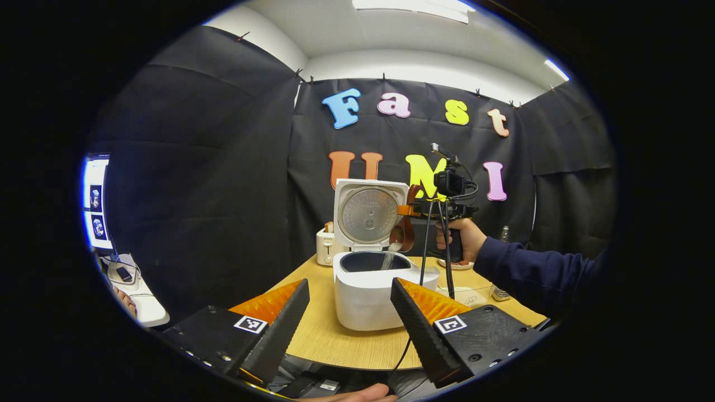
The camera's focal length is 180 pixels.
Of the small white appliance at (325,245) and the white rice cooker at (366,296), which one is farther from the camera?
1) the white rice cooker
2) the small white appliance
2
